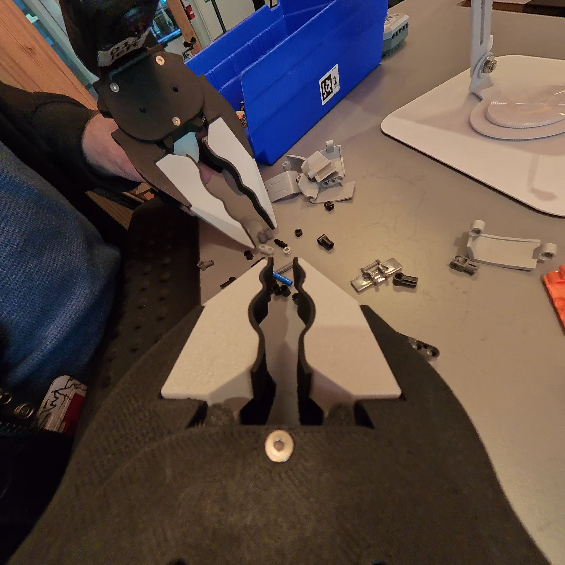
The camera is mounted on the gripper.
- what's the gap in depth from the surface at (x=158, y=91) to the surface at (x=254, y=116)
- 0.084m.
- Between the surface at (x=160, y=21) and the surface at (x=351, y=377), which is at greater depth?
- The surface at (x=160, y=21).
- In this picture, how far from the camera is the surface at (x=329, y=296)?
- 0.100m.
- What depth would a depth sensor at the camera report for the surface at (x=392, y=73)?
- 0.347m.
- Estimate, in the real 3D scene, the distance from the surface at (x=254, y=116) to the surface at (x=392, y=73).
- 0.242m.
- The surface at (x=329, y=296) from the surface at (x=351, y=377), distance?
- 0.039m.
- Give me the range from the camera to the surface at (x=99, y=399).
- 0.182m.
